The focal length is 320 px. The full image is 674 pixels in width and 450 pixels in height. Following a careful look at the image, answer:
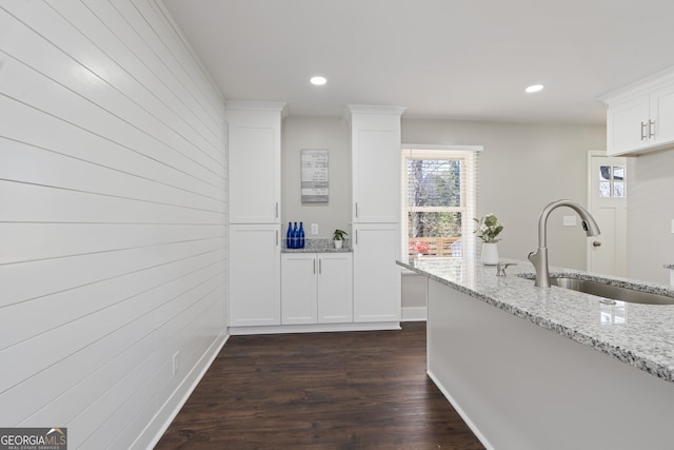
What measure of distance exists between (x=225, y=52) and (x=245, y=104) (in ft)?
3.22

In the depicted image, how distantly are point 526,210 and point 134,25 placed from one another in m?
4.51

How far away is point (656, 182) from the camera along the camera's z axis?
10.7ft

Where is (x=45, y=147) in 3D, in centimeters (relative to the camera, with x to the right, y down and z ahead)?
(-95, -26, 105)

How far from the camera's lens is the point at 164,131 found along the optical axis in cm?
194

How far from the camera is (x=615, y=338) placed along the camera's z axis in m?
0.77

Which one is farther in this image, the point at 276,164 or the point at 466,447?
the point at 276,164

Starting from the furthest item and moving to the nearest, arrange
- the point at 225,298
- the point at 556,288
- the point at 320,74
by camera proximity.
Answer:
the point at 225,298 → the point at 320,74 → the point at 556,288

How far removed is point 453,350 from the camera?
2133 mm

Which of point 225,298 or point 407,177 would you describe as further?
point 407,177

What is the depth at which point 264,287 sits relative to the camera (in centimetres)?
352

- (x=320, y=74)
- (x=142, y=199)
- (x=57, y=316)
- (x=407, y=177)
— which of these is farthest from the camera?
(x=407, y=177)

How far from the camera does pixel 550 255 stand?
4344 mm

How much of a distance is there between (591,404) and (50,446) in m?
1.84

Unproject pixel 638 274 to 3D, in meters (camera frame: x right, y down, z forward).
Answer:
(3.21, 0.53, 3.40)

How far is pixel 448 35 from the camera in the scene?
2254 millimetres

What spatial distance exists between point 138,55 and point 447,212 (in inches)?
143

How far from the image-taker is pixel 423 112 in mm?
3863

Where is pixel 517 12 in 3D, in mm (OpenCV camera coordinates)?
(1135, -1337, 2006)

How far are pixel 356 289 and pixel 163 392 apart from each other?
7.04 feet

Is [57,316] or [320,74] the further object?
[320,74]

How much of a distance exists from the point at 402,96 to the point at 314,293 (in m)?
2.33

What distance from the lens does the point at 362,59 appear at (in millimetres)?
2590
